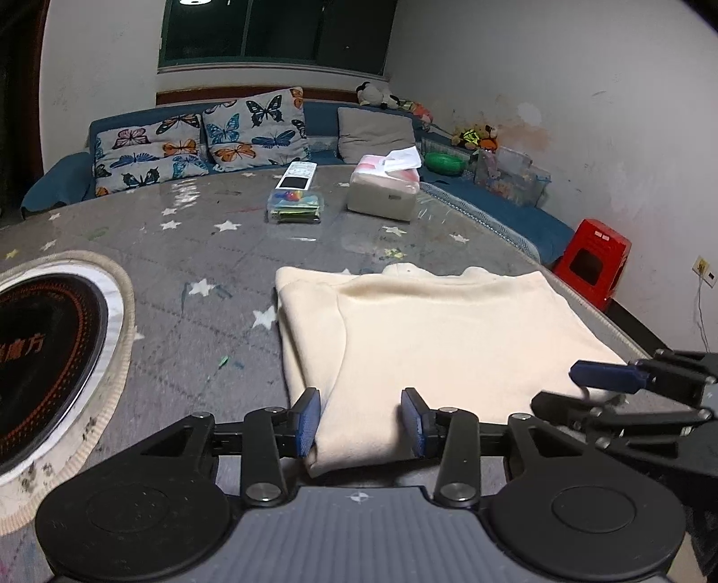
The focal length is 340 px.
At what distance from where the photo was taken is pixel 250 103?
5.036ft

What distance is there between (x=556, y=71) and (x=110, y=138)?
2.604 metres

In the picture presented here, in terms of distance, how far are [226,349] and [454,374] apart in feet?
0.479

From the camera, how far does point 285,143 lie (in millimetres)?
1728

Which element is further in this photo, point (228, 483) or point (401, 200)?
point (401, 200)

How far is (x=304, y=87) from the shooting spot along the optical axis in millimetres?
2159

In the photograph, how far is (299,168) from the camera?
0.506 metres

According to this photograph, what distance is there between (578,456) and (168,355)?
0.223 meters

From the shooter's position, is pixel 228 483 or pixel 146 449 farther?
pixel 228 483

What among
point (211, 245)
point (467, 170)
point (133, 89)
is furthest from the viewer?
point (467, 170)

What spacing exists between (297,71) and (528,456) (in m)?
2.860

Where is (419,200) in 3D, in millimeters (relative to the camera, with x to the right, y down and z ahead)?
(93, -185, 509)

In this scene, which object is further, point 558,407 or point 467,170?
point 467,170

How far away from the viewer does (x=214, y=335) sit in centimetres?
21.5

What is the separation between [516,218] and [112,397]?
5.812 feet

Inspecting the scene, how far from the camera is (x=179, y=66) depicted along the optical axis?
1.606 metres

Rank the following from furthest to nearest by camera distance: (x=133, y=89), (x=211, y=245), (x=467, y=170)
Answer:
1. (x=467, y=170)
2. (x=133, y=89)
3. (x=211, y=245)

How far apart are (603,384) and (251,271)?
0.953 ft

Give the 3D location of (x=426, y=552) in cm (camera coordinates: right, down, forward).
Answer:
(1.1, 3.9, 4.4)

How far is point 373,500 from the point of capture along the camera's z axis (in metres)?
0.059

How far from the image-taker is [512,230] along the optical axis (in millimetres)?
1400

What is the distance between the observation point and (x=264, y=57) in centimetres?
201.4

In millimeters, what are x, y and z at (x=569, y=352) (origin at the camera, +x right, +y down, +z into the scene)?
(163, 29, 224)
